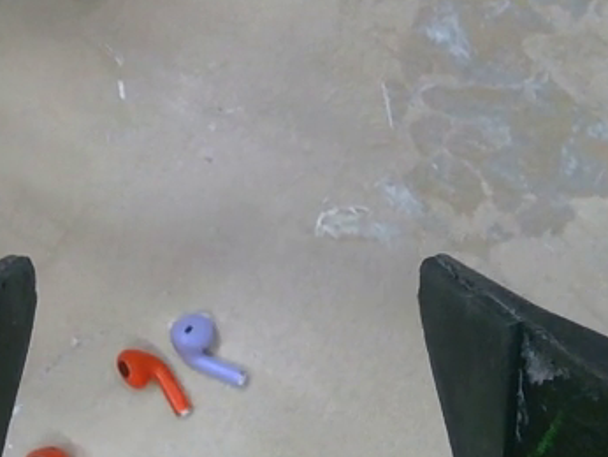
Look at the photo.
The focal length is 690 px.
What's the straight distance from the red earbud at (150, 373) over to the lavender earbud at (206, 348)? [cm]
2.3 centimeters

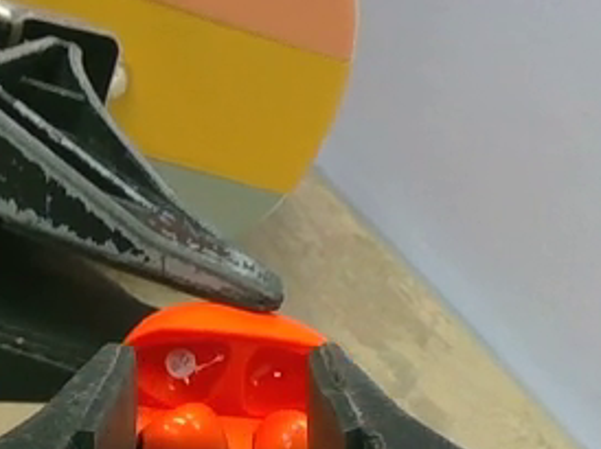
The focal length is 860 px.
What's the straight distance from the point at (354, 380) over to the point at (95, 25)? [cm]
31.0 centimeters

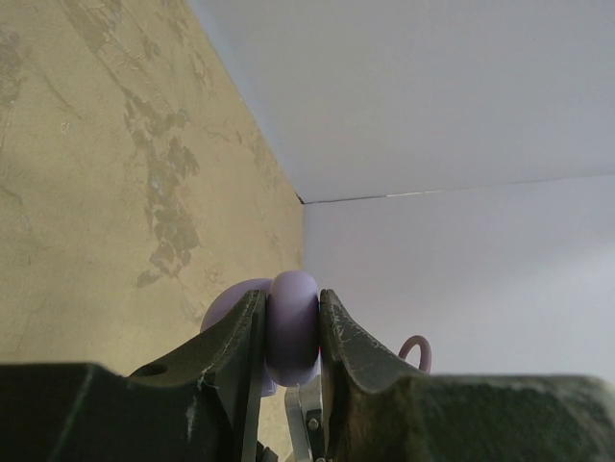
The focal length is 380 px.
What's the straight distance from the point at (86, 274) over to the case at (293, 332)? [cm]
19.9 centimeters

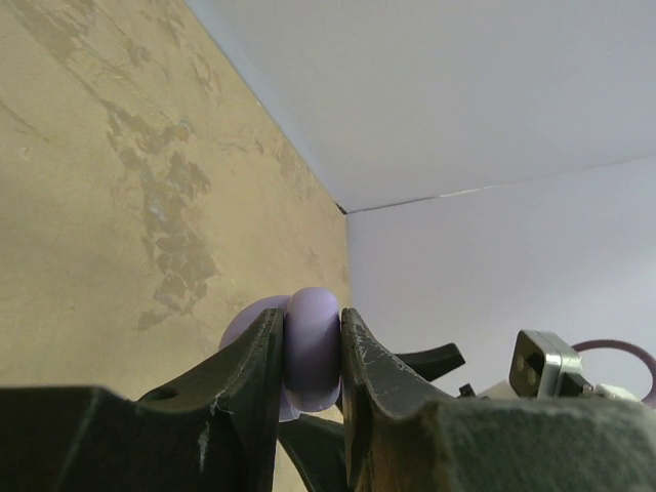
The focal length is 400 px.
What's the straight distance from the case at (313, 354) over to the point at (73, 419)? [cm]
10.4 centimeters

